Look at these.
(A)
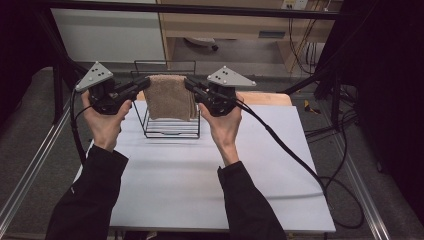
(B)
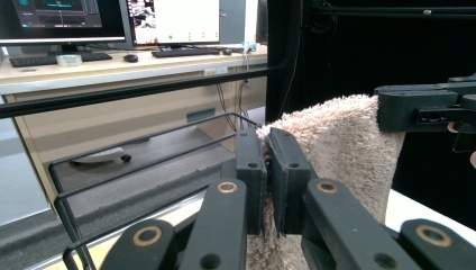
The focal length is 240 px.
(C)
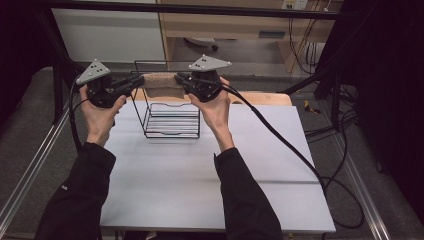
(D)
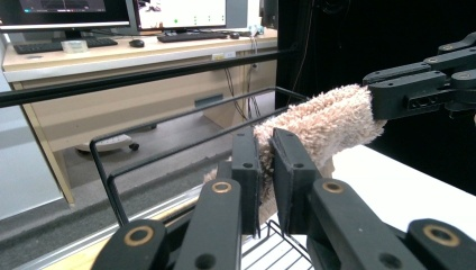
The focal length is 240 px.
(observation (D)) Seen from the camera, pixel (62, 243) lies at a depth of 1093 mm.
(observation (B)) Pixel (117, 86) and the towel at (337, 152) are 1269 mm apart.
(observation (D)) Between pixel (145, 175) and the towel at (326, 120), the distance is 1538 mm.
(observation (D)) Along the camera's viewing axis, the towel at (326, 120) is 130 mm out.
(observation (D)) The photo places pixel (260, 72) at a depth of 1687 mm.
